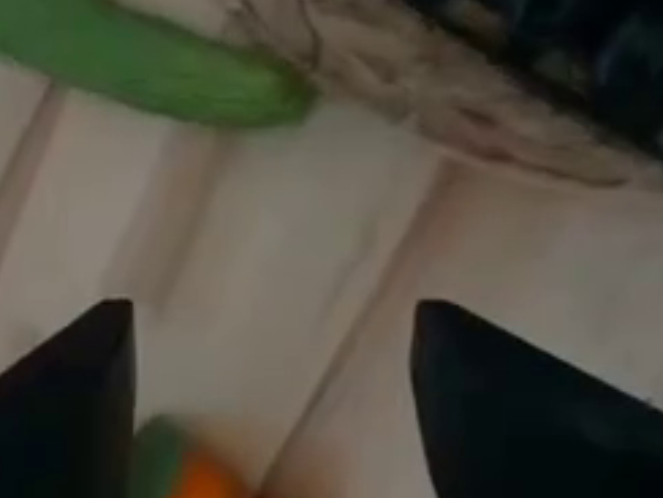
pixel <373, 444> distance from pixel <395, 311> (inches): 2.0
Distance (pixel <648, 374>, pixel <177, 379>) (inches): 6.6
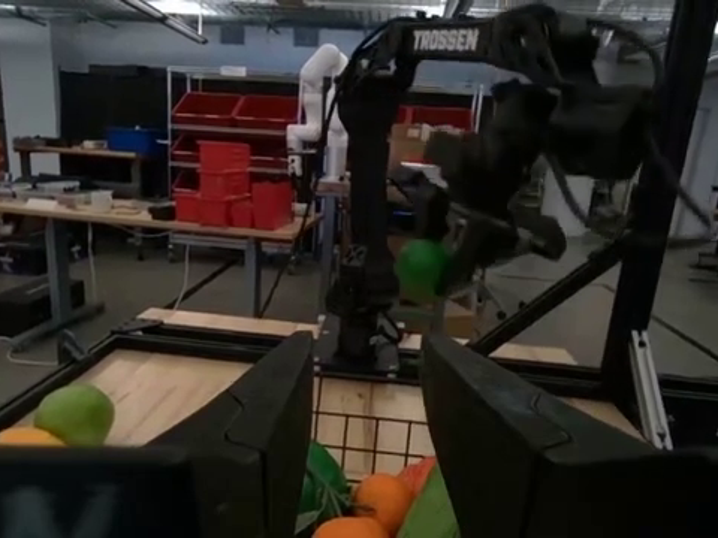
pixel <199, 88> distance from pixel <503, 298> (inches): 122.4
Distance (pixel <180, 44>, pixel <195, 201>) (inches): 144.9
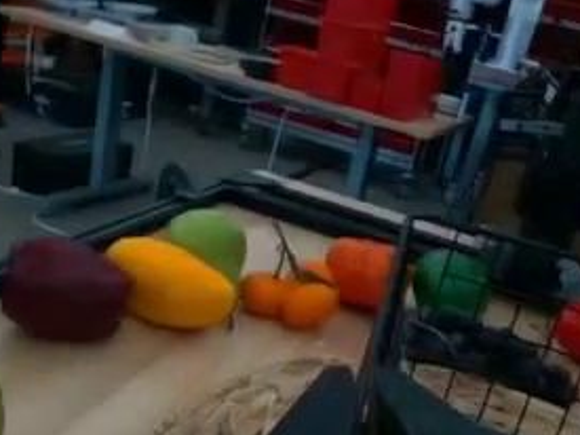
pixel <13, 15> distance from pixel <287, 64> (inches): 50.2
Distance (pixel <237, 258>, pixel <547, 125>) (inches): 10.8
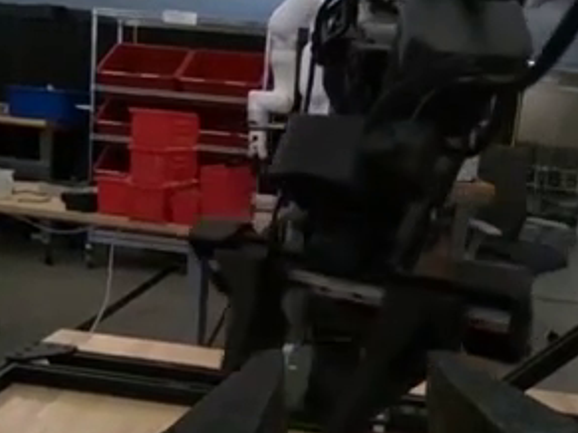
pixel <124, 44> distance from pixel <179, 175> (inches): 78.2
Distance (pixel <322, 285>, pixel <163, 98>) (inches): 141.0
